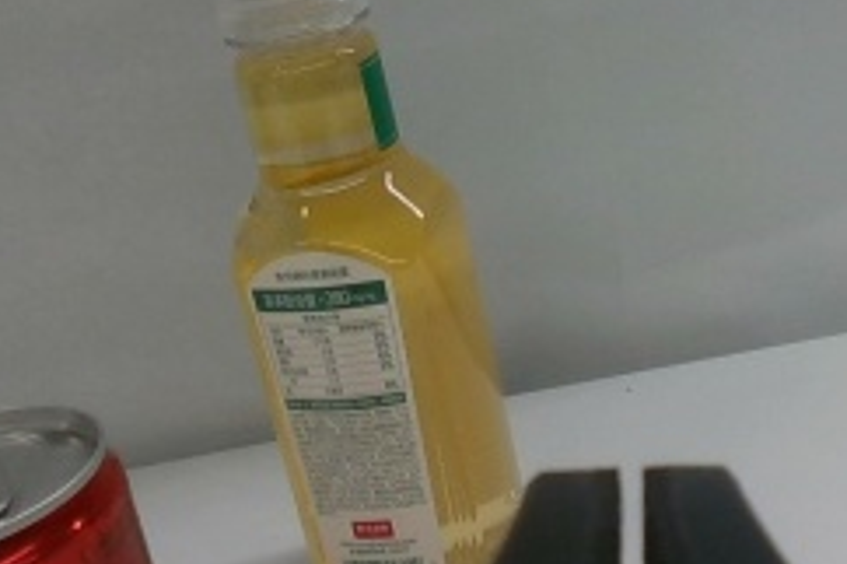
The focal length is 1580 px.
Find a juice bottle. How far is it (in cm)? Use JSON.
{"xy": [355, 355], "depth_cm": 44.1}
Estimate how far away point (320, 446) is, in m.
0.456
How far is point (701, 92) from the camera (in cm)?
60.3
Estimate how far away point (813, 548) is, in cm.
48.5
